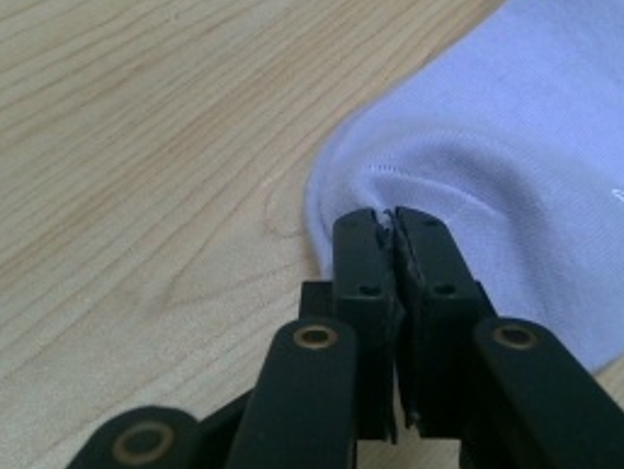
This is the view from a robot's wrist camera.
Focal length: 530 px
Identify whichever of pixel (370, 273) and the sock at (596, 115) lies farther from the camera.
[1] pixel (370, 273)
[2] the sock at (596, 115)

[2] the sock at (596, 115)

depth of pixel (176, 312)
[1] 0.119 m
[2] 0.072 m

[1] 0.119 m

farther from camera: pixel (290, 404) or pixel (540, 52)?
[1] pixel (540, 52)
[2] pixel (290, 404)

[1] pixel (540, 52)

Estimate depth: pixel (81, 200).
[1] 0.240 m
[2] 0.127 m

[2] 0.127 m

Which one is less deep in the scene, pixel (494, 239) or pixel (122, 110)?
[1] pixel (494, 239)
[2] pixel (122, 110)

[1] pixel (494, 239)

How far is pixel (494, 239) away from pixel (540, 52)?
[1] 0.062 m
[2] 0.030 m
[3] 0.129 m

[1] 0.062 m

